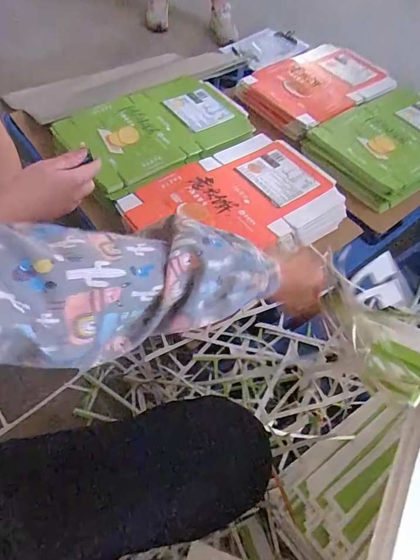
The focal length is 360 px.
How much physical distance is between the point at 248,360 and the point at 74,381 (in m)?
0.406

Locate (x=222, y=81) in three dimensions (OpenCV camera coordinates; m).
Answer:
(0.043, -0.703, 1.281)

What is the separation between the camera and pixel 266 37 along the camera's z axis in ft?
4.678

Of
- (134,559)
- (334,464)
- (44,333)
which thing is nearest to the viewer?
(44,333)

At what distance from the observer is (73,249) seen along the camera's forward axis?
275mm

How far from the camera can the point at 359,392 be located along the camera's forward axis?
0.681m

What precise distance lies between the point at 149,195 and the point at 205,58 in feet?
2.493

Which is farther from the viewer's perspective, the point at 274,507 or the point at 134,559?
the point at 134,559

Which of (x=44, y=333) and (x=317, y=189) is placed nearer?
(x=44, y=333)

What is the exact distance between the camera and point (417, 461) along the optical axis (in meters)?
0.276

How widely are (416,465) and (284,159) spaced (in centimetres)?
76.6

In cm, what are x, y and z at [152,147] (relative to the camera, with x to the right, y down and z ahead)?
(-14.4, -33.4, 91.2)

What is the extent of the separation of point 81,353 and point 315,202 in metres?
0.676

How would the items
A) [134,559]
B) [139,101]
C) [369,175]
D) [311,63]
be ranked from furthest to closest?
[311,63]
[139,101]
[369,175]
[134,559]

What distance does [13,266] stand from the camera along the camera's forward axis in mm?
252

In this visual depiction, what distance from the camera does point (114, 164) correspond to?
890 mm

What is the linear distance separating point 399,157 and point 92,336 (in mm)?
966

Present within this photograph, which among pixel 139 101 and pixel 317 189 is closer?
pixel 317 189

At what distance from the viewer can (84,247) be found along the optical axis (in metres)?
0.284

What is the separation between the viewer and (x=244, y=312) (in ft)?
2.463

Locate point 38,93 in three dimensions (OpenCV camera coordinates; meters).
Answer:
(-0.690, -0.751, 1.453)

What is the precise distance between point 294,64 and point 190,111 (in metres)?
0.413

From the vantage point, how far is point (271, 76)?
1.122 metres
